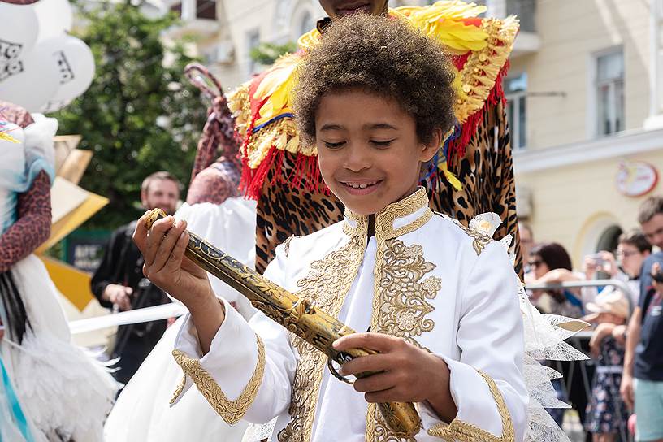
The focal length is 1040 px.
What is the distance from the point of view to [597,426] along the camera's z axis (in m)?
6.67

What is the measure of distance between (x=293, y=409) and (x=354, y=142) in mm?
626

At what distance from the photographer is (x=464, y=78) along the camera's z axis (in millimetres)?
3012

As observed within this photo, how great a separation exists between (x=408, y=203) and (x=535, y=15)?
16.8 meters

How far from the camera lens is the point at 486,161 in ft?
10.1

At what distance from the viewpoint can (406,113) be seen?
7.41ft

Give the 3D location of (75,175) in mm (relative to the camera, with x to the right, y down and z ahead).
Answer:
(-2943, -518, 11898)

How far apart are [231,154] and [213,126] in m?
0.17

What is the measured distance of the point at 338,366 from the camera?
7.45 ft

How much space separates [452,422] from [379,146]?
612mm

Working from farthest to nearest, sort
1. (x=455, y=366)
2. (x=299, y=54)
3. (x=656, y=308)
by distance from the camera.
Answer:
(x=656, y=308)
(x=299, y=54)
(x=455, y=366)

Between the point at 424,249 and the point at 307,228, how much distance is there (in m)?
0.86

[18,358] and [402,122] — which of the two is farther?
[18,358]

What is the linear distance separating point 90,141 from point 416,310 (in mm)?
19403

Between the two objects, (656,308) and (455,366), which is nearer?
(455,366)

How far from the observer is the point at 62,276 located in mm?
13359

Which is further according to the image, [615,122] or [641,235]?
[615,122]

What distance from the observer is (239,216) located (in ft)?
16.3

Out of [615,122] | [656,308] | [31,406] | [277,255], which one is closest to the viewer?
[277,255]

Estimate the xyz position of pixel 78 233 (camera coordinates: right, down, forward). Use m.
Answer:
(-4.28, 0.21, 17.52)

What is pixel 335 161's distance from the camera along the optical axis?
2.27 metres

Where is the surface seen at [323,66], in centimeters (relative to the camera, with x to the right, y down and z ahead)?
(-2, -34, 230)

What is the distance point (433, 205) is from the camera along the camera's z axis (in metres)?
3.02
